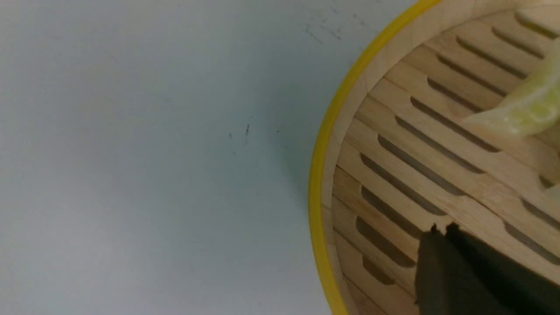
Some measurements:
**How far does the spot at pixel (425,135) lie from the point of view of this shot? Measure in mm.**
The depth is 213 mm.

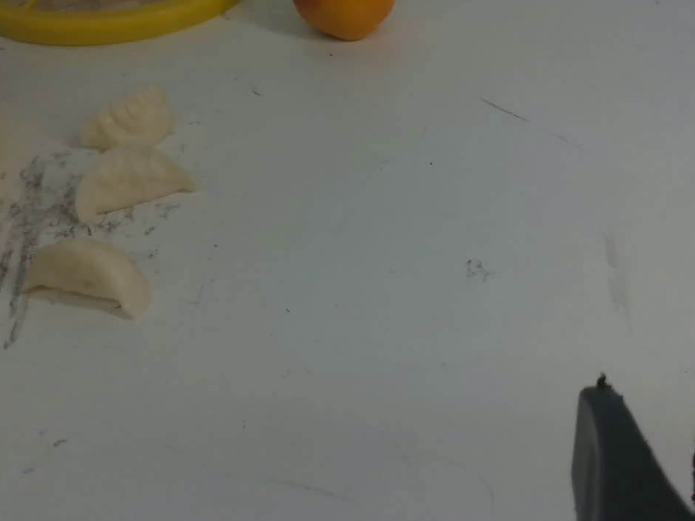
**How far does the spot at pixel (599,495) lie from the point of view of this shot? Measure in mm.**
The depth is 80 mm.

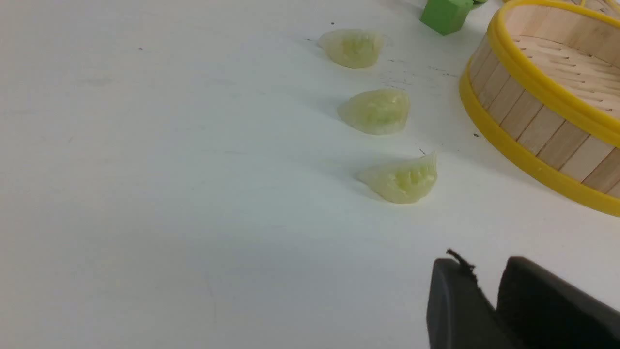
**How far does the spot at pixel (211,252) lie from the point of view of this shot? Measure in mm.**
The depth is 224 mm.

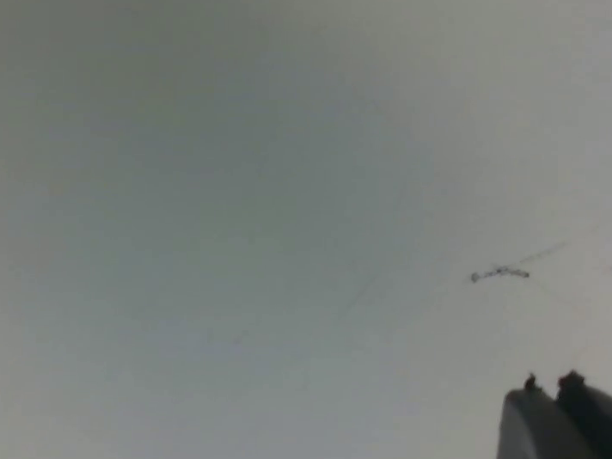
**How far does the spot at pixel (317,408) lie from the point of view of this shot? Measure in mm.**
The depth is 252 mm.

